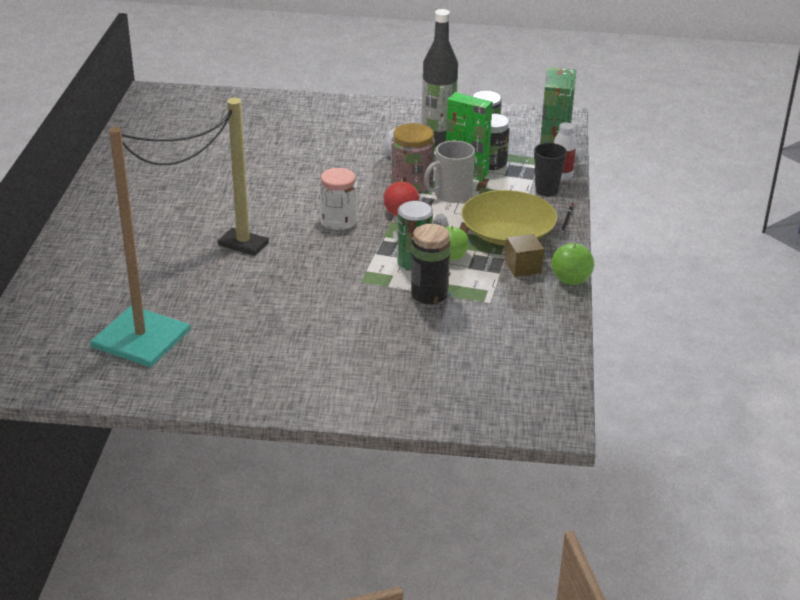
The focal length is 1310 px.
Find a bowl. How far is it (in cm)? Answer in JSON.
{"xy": [508, 215], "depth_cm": 266.0}
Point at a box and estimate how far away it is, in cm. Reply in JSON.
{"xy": [557, 102], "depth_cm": 276.6}
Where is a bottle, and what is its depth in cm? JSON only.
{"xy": [439, 78], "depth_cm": 280.2}
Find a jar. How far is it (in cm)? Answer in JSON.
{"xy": [338, 199], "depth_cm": 256.8}
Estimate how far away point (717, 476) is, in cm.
307.5
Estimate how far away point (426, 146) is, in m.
2.68
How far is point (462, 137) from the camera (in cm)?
274.4
